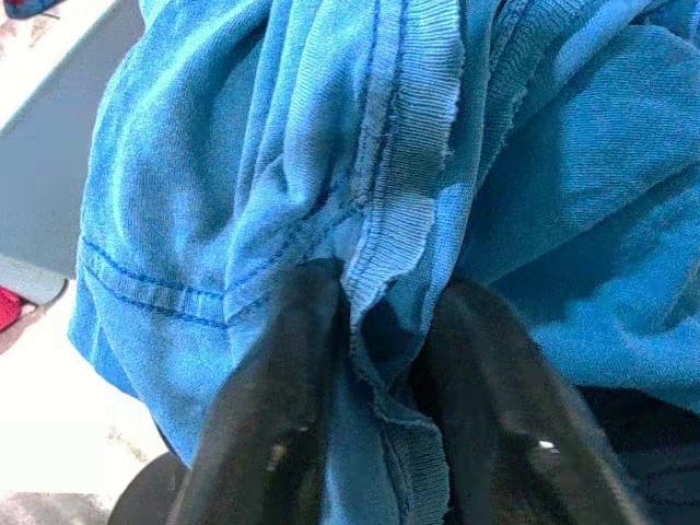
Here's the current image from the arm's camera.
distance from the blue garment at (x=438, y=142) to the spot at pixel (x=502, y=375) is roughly four centimetres
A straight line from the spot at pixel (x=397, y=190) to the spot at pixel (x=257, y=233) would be three centimetres long.
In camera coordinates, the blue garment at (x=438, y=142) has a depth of eight centimetres.
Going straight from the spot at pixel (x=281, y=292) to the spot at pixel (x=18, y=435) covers ninety-eight centimetres.
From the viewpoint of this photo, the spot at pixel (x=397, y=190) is eight centimetres away.
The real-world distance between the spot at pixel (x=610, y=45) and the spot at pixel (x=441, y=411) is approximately seven centimetres.
